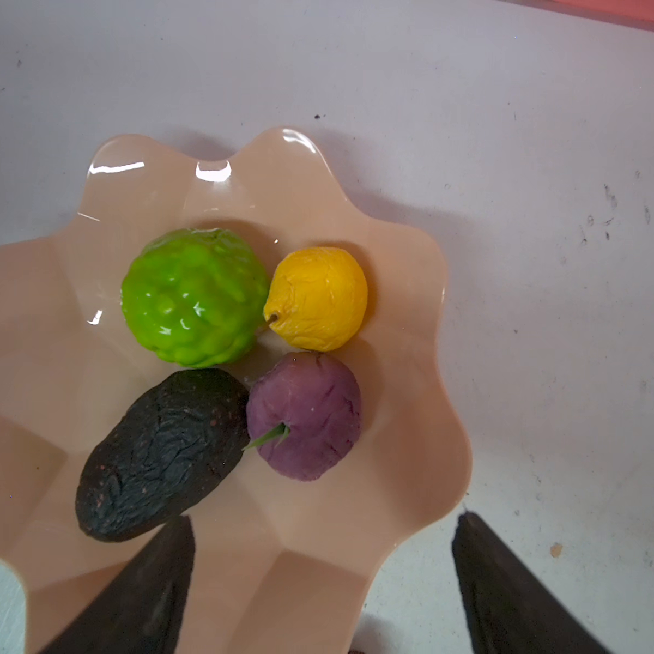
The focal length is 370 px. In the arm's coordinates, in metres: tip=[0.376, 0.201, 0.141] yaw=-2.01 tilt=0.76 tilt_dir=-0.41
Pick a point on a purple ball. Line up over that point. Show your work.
Purple ball: pixel (307, 393)
Going straight down, the gripper lands at: (328, 488)
Offset right in the image ≈ -0.008 m
Offset up in the image ≈ 0.041 m
Image right, in the arm's axes = (cos(yaw), sin(yaw)) = (cos(-2.01), sin(-2.01)) = (-0.425, -0.905)
Image up, in the arm's axes = (-sin(yaw), cos(yaw)) = (0.905, -0.425)
Move = offset right × image right + offset up × image up = -0.008 × (-0.425, -0.905) + 0.041 × (0.905, -0.425) = (0.041, -0.010) m
Target = tip + move = (0.376, 0.201) + (0.041, -0.010) = (0.417, 0.191) m
Length of the move = √(0.041² + (-0.010)²) = 0.042 m
Lined up before moving (within 0.02 m)? 0.042 ≥ 0.02, so no
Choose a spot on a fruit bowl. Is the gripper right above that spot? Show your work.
Fruit bowl: pixel (296, 543)
Going straight down, the gripper lands at: (328, 488)
Offset right in the image ≈ -0.015 m
Offset up in the image ≈ -0.024 m
Image right, in the arm's axes = (cos(yaw), sin(yaw)) = (cos(-2.01), sin(-2.01)) = (-0.425, -0.905)
Image up, in the arm's axes = (-sin(yaw), cos(yaw)) = (0.905, -0.425)
Move = offset right × image right + offset up × image up = -0.015 × (-0.425, -0.905) + (-0.024) × (0.905, -0.425) = (-0.015, 0.024) m
Target = tip + move = (0.376, 0.201) + (-0.015, 0.024) = (0.361, 0.225) m
Length of the move = √((-0.015)² + 0.024²) = 0.028 m
Lined up (within 0.02 m)? 0.028 ≥ 0.02, so no
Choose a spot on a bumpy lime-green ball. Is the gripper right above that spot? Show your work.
Bumpy lime-green ball: pixel (194, 289)
Going straight down, the gripper lands at: (328, 488)
Offset right in the image ≈ -0.059 m
Offset up in the image ≈ 0.084 m
Image right, in the arm's axes = (cos(yaw), sin(yaw)) = (cos(-2.01), sin(-2.01)) = (-0.425, -0.905)
Image up, in the arm's axes = (-sin(yaw), cos(yaw)) = (0.905, -0.425)
Move = offset right × image right + offset up × image up = -0.059 × (-0.425, -0.905) + 0.084 × (0.905, -0.425) = (0.101, 0.018) m
Target = tip + move = (0.376, 0.201) + (0.101, 0.018) = (0.477, 0.219) m
Length of the move = √(0.101² + 0.018²) = 0.103 m
Lined up (within 0.02 m)? 0.103 ≥ 0.02, so no
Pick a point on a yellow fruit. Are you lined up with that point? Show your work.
Yellow fruit: pixel (314, 309)
Going straight down, the gripper lands at: (328, 488)
Offset right in the image ≈ -0.005 m
Offset up in the image ≈ 0.077 m
Image right, in the arm's axes = (cos(yaw), sin(yaw)) = (cos(-2.01), sin(-2.01)) = (-0.425, -0.905)
Image up, in the arm's axes = (-sin(yaw), cos(yaw)) = (0.905, -0.425)
Move = offset right × image right + offset up × image up = -0.005 × (-0.425, -0.905) + 0.077 × (0.905, -0.425) = (0.072, -0.028) m
Target = tip + move = (0.376, 0.201) + (0.072, -0.028) = (0.448, 0.173) m
Length of the move = √(0.072² + (-0.028)²) = 0.077 m
Lined up (within 0.02 m)? 0.077 ≥ 0.02, so no
